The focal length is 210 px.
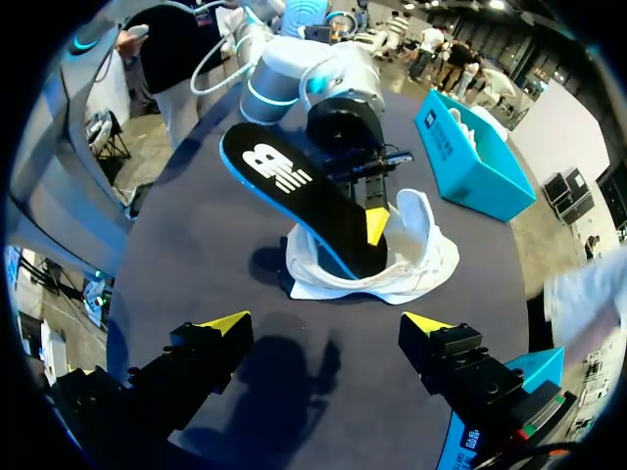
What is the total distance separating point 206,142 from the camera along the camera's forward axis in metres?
0.38

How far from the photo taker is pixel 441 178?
0.43 m

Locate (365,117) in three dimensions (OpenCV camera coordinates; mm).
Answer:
(42, -133, 191)

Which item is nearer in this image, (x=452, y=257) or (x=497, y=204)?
(x=452, y=257)

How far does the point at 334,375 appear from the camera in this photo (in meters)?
0.24

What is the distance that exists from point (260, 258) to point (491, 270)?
1.642ft

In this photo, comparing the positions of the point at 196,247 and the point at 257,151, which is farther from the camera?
the point at 196,247

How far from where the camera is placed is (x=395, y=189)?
0.41 metres

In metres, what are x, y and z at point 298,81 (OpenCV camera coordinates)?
(-0.043, -0.238, 0.240)

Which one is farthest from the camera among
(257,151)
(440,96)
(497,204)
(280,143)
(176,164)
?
(440,96)

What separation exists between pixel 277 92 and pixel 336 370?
1.394ft

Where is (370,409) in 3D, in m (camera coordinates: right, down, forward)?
(0.065, 0.252, 0.226)

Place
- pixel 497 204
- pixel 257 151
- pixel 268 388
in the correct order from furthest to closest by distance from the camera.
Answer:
pixel 497 204
pixel 268 388
pixel 257 151

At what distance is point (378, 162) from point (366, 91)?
11.2 centimetres

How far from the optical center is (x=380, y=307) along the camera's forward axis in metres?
0.30

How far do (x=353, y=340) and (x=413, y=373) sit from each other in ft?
0.41

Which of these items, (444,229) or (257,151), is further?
(444,229)

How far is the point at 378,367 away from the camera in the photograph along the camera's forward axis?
0.846ft

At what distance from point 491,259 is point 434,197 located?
0.22 meters

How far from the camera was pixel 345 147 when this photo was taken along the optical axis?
8.78 inches

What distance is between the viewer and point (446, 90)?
3.32 metres

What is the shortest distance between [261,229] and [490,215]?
59.4cm

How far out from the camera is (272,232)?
0.32m
